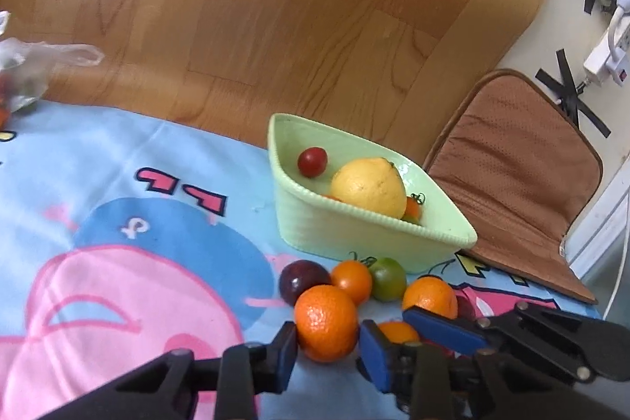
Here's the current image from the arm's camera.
Question: Tearing strips off a print of this image starting at its top, which of the orange tomato at x=350, y=279 or the red cherry tomato at x=312, y=162 is torn away first?
Answer: the red cherry tomato

Question: Suppose a haze effect is added that grows stronger toward the bottom of the picture; which of the mandarin at x=325, y=323 or the red cherry tomato at x=312, y=162 looks hazier?
Answer: the mandarin

Question: To drag the brown cushion at x=512, y=178 toward the centre of the photo, which way should it be pulled, right or left?
Answer: left

